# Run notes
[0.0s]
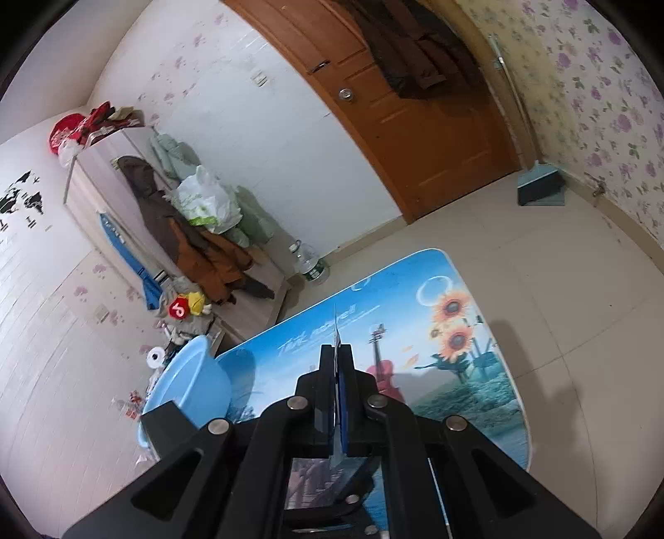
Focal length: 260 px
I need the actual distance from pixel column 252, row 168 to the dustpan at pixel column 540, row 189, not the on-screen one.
1666 mm
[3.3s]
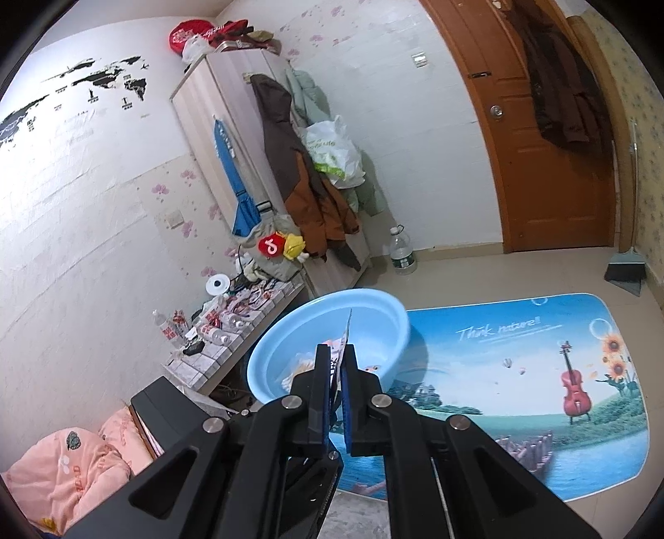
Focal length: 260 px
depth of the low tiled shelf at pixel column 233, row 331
1007 mm
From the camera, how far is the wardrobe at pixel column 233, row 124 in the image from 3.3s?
950 mm
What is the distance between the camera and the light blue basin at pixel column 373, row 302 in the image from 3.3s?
428 mm
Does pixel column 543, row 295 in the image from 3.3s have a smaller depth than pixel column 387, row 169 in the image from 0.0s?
yes
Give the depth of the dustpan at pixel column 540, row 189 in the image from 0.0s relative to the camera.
883 mm
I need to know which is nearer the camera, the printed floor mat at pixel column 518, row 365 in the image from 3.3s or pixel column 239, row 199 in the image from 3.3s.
the printed floor mat at pixel column 518, row 365 in the image from 3.3s
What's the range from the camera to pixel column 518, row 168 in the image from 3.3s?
1057 mm
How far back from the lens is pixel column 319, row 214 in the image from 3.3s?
1172 mm
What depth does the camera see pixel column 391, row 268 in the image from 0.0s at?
396 mm
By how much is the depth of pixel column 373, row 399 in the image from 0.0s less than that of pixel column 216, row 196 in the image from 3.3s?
1229 mm
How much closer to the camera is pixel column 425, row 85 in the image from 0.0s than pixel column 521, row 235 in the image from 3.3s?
397 mm
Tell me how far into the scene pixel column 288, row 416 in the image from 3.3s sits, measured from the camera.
71 mm
